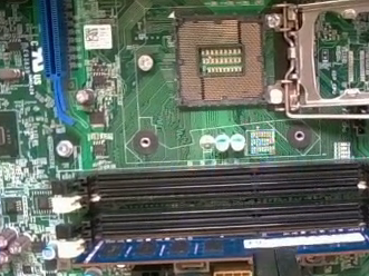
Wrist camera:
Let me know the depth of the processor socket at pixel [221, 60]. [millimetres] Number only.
211
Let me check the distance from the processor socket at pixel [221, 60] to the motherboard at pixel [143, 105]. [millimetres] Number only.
43
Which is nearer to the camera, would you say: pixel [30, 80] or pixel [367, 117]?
pixel [367, 117]
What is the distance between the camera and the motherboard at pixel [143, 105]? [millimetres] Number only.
217
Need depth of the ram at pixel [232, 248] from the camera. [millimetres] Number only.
194
